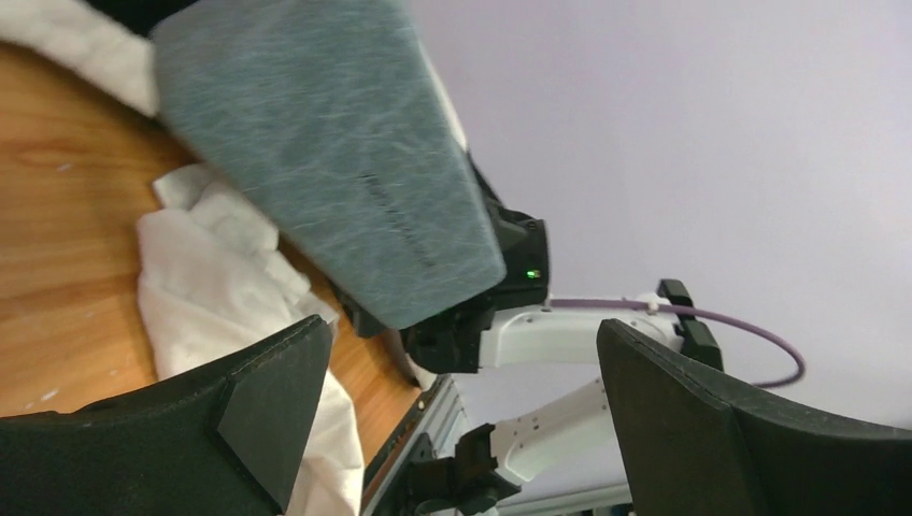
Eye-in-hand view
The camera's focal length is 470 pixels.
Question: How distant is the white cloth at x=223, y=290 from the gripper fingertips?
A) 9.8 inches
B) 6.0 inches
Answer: A

